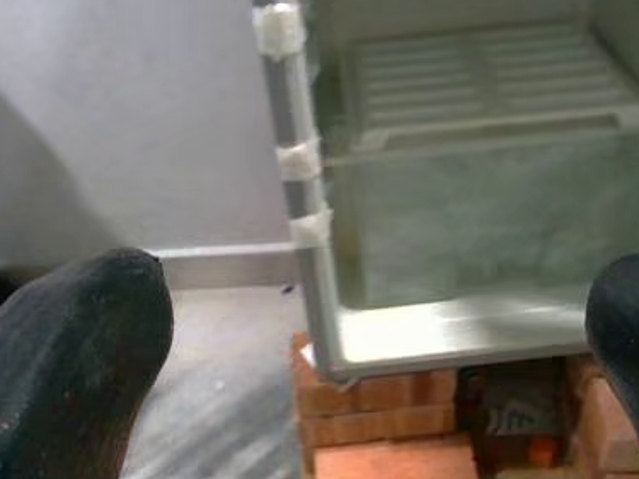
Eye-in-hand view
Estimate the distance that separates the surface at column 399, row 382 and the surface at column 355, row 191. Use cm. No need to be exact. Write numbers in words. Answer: Twenty-five centimetres
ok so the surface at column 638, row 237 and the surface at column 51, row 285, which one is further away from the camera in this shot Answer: The surface at column 638, row 237
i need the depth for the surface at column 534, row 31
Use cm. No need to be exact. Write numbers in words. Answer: Ninety centimetres
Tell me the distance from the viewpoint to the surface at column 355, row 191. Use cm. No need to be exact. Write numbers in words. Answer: Seventy-eight centimetres
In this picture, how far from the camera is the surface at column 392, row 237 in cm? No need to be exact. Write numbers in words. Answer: Eighty-two centimetres
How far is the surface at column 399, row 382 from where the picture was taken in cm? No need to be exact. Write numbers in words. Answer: Eighty-six centimetres
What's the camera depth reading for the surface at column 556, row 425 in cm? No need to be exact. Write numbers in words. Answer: Ninety-five centimetres
